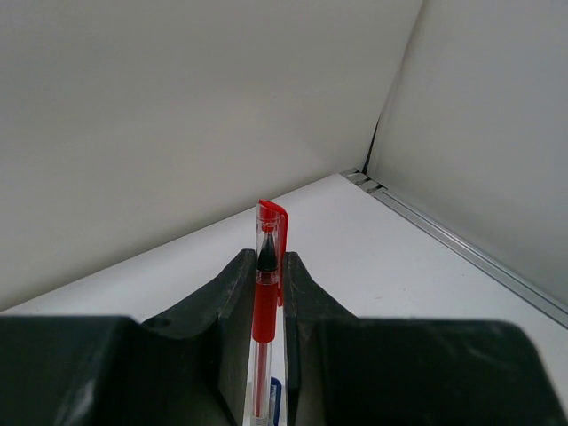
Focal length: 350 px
less depth (pixel column 146, row 189 vs the red pen at column 264, row 277) - the red pen at column 264, row 277
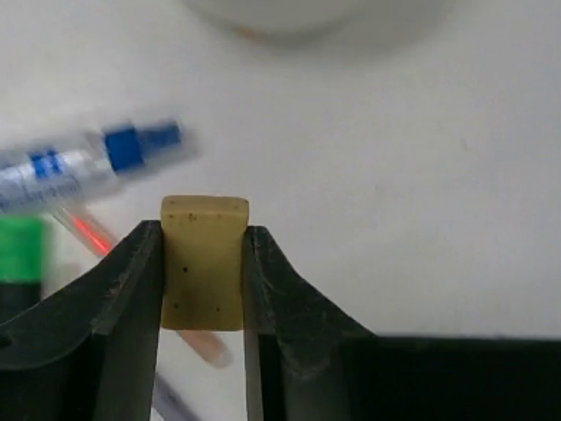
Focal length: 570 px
less depth (the beige eraser at column 204, row 279 vs the table at column 522, row 176) - the beige eraser
